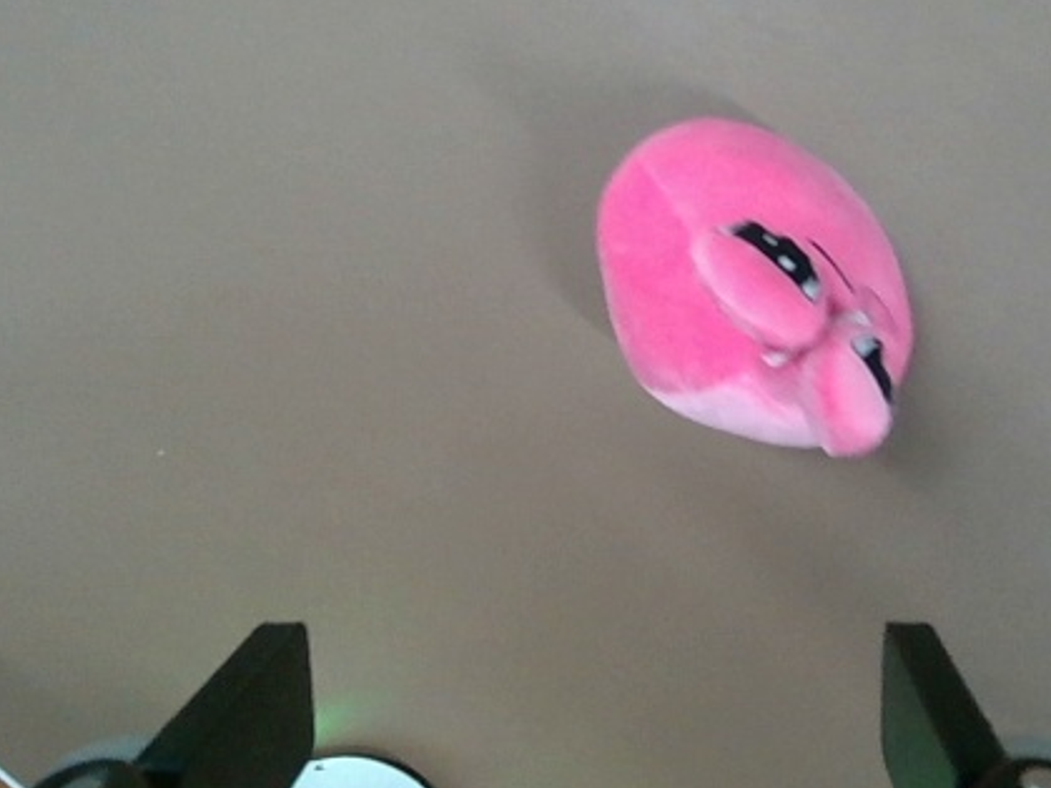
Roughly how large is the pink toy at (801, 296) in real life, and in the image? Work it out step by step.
Actual span ≈ 17.1 cm
Opposite edges: (599, 236), (911, 329)
Span in the image = √((911 − 599)² + (329 − 236)²) = 326 px
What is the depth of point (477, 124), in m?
0.579
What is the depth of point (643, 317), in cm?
47.7
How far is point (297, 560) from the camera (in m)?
0.662
